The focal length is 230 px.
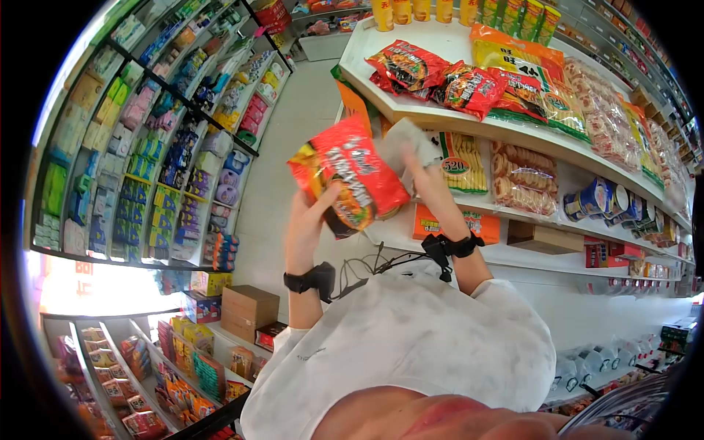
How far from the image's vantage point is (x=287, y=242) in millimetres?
375

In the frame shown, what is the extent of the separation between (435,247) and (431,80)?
414 mm

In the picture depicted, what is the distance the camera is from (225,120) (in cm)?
149.2

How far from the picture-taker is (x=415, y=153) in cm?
33.4

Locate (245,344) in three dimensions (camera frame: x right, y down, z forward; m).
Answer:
(-0.917, 0.888, 1.330)

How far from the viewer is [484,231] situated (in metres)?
0.864

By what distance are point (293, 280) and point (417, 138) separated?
1.050ft

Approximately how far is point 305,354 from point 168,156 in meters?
1.613

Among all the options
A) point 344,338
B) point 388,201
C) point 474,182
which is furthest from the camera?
point 474,182

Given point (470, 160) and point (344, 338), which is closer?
point (344, 338)

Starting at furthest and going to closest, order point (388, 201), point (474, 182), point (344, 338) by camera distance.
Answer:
point (474, 182)
point (388, 201)
point (344, 338)

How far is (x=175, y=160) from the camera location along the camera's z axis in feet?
3.488

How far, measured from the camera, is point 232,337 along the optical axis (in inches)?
53.80

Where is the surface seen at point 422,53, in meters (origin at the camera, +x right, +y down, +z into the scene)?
(0.135, -0.425, 0.425)

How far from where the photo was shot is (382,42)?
60.3 cm

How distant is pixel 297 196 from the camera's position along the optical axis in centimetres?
36.1

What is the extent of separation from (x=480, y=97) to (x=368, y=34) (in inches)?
20.05

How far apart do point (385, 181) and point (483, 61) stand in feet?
1.707

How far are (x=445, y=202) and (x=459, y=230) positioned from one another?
0.056 metres

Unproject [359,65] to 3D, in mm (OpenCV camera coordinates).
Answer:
(-27, -502, 579)

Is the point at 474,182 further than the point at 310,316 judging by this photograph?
Yes

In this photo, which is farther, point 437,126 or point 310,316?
point 437,126

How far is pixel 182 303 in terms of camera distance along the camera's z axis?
133.0cm
